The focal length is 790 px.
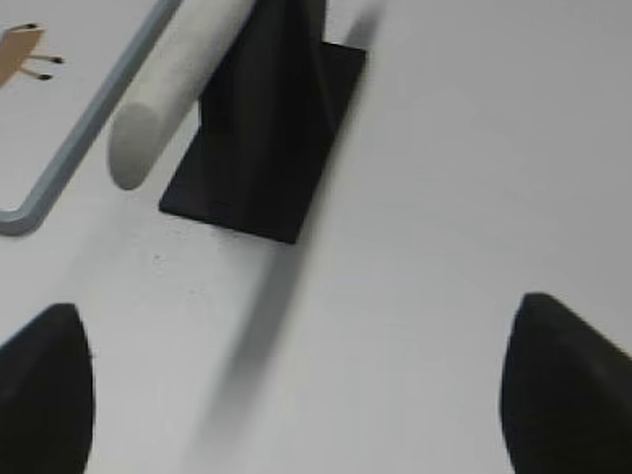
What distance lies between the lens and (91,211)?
0.428m

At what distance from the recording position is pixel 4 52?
487 millimetres

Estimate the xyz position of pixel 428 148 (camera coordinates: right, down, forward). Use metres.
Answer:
(0.065, -0.051, 0.460)

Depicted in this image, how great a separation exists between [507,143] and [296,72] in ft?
0.434

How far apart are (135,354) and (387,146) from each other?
0.605 feet

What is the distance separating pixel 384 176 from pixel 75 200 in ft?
0.559

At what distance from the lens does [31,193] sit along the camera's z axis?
42.5cm

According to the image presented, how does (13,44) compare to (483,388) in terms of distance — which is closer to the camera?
(483,388)

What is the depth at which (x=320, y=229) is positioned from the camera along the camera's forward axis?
42.6 centimetres

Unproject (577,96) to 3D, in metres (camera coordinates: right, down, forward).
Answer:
(0.160, -0.086, 0.487)

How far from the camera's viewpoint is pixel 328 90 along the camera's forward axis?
1.574 feet

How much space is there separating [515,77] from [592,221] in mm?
112

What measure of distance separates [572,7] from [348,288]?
10.70 inches

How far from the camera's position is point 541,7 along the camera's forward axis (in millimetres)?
534

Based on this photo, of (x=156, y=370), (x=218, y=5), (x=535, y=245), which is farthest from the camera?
(x=535, y=245)

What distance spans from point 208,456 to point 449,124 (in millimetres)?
237

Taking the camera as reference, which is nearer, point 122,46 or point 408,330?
point 408,330

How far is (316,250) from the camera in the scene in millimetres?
419

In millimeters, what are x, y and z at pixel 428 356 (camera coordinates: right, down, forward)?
(54, 57, 387)

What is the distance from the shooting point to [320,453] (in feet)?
1.176

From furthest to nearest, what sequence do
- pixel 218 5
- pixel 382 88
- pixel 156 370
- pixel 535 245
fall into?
pixel 382 88
pixel 535 245
pixel 156 370
pixel 218 5

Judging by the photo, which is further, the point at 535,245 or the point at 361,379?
the point at 535,245

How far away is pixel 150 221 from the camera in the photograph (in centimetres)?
42.5
